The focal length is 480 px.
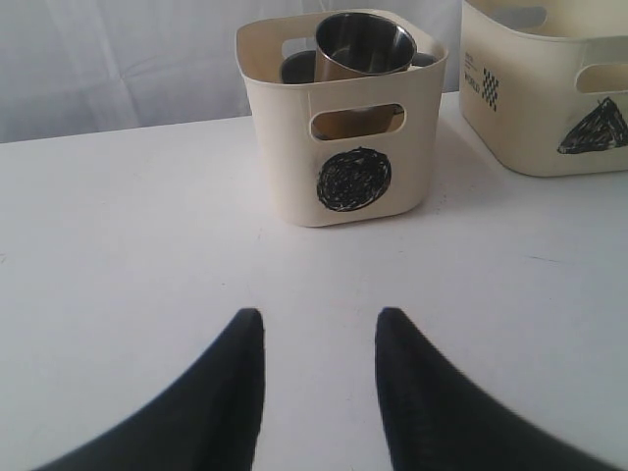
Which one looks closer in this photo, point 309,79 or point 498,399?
point 498,399

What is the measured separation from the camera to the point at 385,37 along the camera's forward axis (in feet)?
1.757

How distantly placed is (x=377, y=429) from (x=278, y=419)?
2.52 inches

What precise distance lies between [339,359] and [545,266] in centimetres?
20.8

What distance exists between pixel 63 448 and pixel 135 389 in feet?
1.042

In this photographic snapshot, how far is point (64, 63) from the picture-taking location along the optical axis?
2.481 feet

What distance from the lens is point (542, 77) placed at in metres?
0.482

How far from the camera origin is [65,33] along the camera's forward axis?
73.6 cm

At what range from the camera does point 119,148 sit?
2.310 feet

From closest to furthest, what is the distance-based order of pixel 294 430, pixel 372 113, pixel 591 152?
pixel 294 430 → pixel 372 113 → pixel 591 152

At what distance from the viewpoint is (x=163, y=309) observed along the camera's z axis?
1.372 ft

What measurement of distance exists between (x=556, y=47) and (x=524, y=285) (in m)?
0.225

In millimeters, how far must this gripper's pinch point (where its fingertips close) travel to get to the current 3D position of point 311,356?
253

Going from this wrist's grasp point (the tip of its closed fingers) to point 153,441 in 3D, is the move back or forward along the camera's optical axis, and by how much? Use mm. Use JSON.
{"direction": "back", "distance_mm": 54}

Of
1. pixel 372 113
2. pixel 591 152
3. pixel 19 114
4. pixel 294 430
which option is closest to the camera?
pixel 294 430

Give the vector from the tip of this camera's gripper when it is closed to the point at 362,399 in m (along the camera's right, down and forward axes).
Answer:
(0.032, 0.093, 0.206)

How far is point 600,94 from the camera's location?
0.481 m

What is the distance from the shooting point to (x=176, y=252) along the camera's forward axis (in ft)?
1.602

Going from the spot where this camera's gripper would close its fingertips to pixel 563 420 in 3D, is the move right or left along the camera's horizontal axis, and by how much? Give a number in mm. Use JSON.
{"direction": "right", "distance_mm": 157}

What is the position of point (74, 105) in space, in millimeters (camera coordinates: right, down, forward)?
(-384, -175, 787)

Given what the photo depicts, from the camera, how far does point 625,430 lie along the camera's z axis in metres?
0.295

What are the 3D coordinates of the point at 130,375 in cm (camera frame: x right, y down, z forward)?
(-13.4, 11.9, 36.0)

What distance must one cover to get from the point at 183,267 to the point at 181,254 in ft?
0.074

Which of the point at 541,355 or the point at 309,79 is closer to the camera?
the point at 541,355

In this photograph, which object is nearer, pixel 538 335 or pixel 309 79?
pixel 538 335

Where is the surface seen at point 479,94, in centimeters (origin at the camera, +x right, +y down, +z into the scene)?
(20.8, -14.8, 60.5)

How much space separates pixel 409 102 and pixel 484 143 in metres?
0.239
